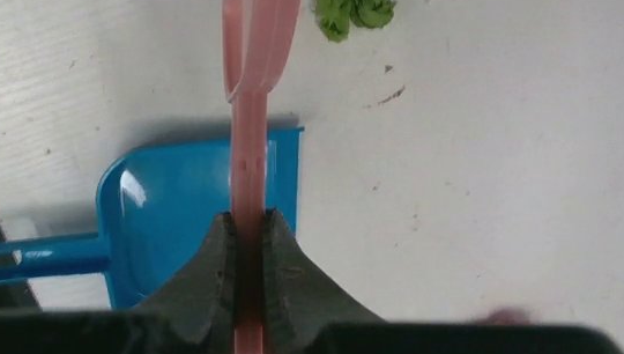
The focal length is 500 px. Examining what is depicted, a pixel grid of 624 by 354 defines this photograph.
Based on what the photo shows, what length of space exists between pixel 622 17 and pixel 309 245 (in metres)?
0.227

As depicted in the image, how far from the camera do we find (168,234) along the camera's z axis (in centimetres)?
28.4

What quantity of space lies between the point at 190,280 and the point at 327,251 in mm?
233

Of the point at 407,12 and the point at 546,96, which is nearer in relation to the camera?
the point at 407,12

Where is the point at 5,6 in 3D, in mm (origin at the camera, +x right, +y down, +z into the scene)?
(-146, -81, 220)

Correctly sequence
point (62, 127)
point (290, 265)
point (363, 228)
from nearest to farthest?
point (290, 265), point (62, 127), point (363, 228)

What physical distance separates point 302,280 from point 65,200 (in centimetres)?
21.7

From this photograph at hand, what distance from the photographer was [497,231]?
346mm

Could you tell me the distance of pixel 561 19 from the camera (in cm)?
29.8

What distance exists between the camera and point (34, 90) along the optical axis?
0.779 feet

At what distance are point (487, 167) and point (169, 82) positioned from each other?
0.658 ft

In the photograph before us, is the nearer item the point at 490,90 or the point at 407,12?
the point at 407,12

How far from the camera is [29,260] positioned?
9.78 inches

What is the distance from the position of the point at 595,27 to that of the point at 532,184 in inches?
3.94

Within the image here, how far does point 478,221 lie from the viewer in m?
0.339

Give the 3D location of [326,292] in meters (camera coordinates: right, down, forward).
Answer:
(0.002, 0.020, 0.087)

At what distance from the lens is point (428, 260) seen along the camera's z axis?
340 millimetres

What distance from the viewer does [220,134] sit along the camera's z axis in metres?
0.272

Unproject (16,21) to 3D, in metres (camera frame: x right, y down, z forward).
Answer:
(-0.143, -0.075, 0.224)

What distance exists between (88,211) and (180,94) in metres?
0.085

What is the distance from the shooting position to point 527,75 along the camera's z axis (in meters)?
0.307

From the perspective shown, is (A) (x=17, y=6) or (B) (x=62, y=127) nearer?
(A) (x=17, y=6)

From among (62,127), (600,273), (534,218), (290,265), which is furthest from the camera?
(600,273)
